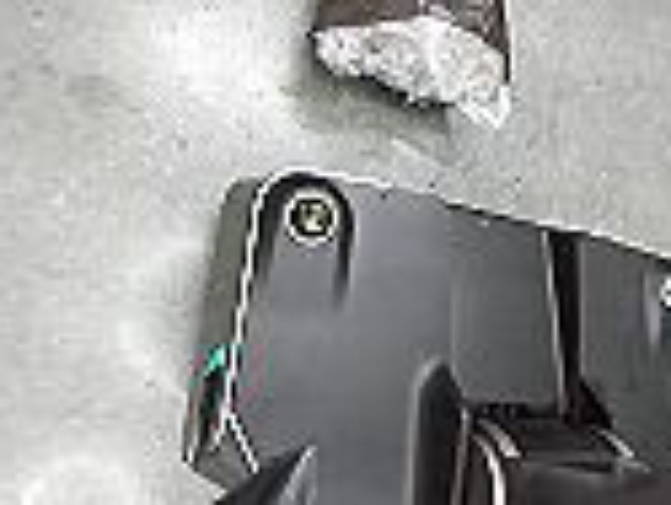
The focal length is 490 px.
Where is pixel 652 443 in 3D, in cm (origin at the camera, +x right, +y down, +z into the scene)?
(41.3, 24.9, 59.9)

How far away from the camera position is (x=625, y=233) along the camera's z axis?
1.043 metres

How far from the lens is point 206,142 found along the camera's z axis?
0.779 m

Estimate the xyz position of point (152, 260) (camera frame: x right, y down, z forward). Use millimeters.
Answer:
(-269, 12, 752)

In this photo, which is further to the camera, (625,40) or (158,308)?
(625,40)

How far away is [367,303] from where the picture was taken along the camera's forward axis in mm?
514

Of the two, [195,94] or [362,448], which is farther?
[195,94]

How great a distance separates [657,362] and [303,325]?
0.498 metres

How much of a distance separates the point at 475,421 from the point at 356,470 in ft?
0.416

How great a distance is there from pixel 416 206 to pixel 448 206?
0.067 m

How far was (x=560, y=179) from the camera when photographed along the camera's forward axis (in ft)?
3.276

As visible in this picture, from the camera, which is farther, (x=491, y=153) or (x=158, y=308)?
(x=491, y=153)

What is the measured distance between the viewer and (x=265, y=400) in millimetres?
467

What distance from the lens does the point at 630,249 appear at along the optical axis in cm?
65.6

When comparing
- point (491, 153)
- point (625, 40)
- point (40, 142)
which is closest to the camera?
point (40, 142)

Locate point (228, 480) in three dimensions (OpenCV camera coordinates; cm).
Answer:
(-10.8, 23.2, 50.6)

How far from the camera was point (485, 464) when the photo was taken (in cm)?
44.7

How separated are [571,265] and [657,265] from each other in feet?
0.492

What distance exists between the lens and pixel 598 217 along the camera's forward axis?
102.2 centimetres

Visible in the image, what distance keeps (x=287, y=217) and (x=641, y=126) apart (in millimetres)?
994

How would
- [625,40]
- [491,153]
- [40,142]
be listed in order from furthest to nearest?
[625,40]
[491,153]
[40,142]

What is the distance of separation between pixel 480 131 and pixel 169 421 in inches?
29.43

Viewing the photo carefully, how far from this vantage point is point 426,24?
648 mm
